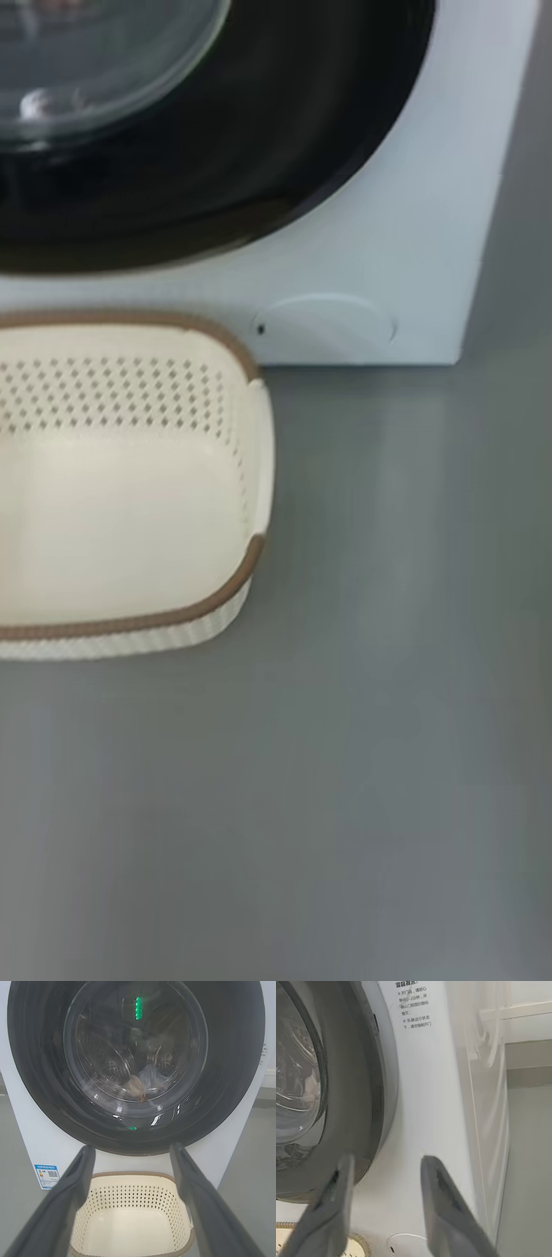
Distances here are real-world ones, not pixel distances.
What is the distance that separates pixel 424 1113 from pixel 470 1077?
2.67 inches

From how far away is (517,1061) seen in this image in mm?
1042

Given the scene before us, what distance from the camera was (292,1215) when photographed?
0.569m

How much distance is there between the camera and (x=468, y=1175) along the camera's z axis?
1.286ft

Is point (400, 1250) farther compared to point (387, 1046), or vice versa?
point (400, 1250)

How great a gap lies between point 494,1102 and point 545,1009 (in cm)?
58.7

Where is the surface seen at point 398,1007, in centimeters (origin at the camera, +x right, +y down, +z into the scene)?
(-1.5, -10.8, 30.8)

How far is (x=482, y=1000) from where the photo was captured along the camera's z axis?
43.8 centimetres

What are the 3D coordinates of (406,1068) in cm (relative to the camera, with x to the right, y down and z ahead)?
(-0.9, -5.4, 34.1)

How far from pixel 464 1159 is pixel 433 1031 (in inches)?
6.03

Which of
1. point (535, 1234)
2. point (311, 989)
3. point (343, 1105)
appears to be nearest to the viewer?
point (311, 989)

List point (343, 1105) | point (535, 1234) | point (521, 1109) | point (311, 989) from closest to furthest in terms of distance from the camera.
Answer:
1. point (311, 989)
2. point (343, 1105)
3. point (535, 1234)
4. point (521, 1109)

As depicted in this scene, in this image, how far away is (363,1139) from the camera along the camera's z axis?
35.6 centimetres

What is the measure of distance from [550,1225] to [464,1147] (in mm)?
351

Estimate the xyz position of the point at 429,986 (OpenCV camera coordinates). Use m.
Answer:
(0.014, -0.120, 0.290)

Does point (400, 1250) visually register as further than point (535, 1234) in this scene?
No

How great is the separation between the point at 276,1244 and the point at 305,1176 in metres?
0.218

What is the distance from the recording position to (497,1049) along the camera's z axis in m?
0.571

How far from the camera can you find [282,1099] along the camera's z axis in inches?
21.44

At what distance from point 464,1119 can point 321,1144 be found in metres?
0.181

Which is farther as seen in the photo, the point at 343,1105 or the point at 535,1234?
the point at 535,1234

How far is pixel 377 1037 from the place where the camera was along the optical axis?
0.297 meters

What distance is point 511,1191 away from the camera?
698mm
